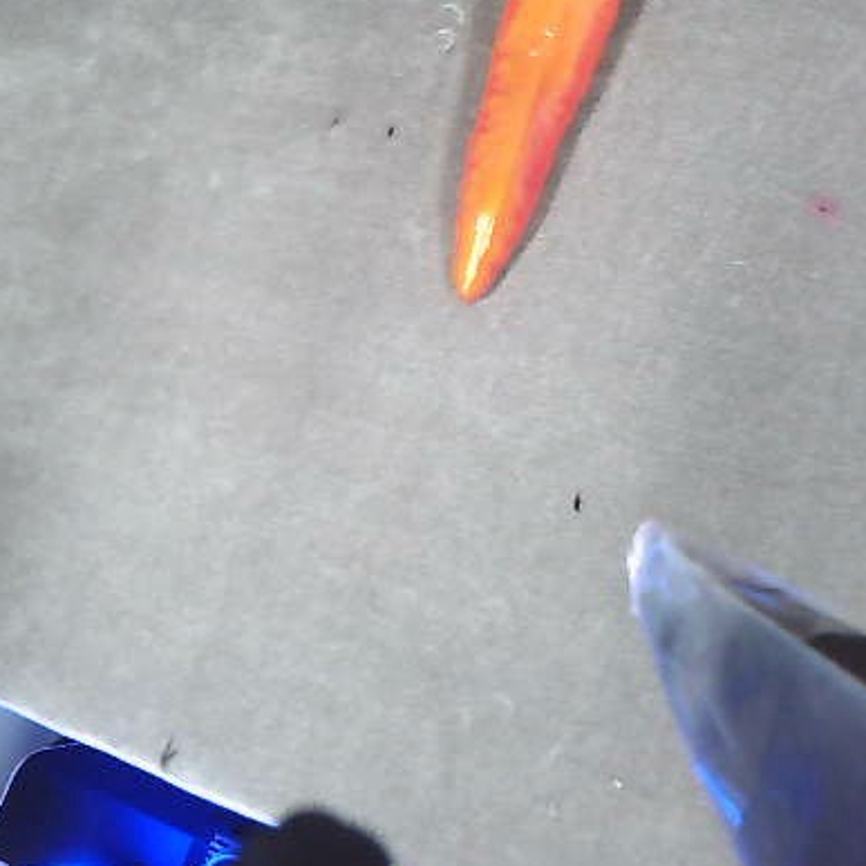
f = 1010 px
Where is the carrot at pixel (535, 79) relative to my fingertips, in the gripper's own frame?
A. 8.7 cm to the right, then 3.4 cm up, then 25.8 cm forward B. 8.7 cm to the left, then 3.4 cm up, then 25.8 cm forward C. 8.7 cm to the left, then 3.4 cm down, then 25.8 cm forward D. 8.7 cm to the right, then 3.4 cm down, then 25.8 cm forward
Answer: A. 8.7 cm to the right, then 3.4 cm up, then 25.8 cm forward
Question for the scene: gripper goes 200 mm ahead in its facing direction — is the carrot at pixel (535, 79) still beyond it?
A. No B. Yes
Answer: B. Yes
